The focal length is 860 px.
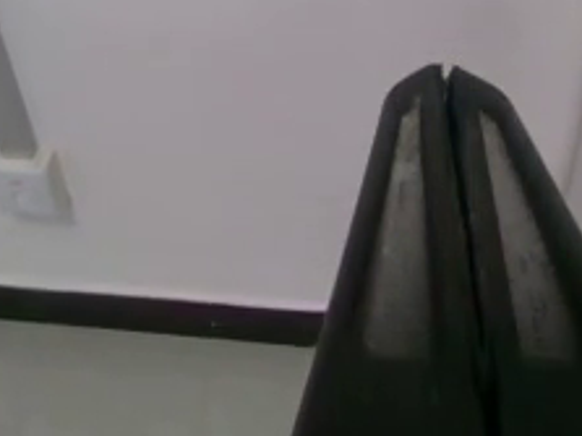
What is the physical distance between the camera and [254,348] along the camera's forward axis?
0.967m

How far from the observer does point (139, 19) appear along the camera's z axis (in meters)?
0.678

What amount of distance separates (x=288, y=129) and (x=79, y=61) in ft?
0.603

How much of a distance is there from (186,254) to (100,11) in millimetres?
300

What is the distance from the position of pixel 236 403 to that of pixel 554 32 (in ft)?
1.711

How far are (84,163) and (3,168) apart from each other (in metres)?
0.071

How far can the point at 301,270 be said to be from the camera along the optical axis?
89.1 centimetres

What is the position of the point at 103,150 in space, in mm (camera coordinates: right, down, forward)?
(-171, -64, 797)

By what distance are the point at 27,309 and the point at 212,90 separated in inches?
16.01

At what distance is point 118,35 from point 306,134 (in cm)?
17.9

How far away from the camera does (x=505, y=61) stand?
655mm

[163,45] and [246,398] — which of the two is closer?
[163,45]

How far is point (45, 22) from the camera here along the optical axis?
2.279 feet

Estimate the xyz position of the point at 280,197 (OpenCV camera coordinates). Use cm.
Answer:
(-0.9, -2.1, 81.2)

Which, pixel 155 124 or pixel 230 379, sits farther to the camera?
pixel 230 379

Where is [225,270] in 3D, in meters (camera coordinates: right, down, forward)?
(-0.066, 0.052, 0.907)

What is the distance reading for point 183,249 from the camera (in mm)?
891

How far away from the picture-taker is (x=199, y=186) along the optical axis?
0.816 meters

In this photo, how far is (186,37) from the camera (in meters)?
0.687

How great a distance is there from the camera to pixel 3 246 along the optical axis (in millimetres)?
929
